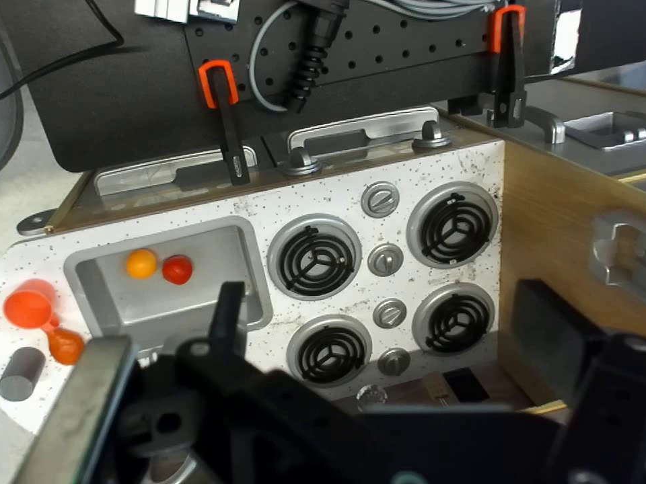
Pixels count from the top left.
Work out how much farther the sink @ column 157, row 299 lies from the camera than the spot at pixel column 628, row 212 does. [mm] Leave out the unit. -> 232
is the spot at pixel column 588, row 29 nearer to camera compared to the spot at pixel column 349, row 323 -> yes
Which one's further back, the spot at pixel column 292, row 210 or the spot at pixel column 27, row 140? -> spot at pixel column 27, row 140
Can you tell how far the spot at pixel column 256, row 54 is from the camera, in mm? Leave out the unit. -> 449
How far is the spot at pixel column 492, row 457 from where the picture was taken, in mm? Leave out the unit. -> 85
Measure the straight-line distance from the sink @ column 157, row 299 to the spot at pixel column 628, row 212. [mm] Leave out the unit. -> 598
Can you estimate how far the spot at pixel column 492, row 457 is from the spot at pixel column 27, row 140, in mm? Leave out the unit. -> 1200
